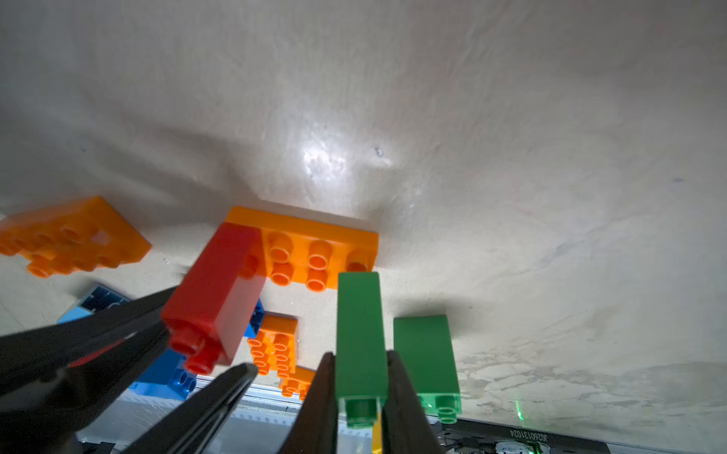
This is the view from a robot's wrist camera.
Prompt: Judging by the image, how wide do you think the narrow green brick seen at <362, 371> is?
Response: Roughly 15 millimeters

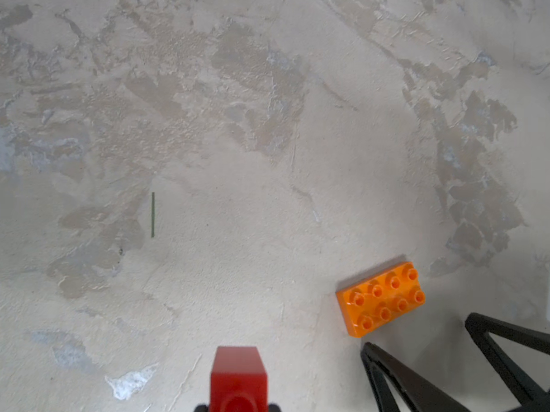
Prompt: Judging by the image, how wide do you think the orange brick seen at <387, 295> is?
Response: Roughly 33 millimeters

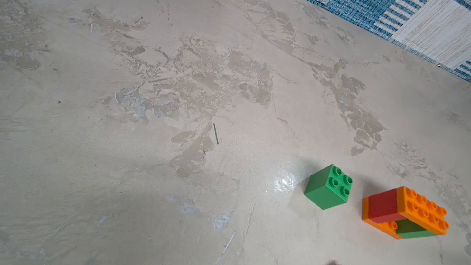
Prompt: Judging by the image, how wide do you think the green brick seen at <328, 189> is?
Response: Roughly 49 millimeters

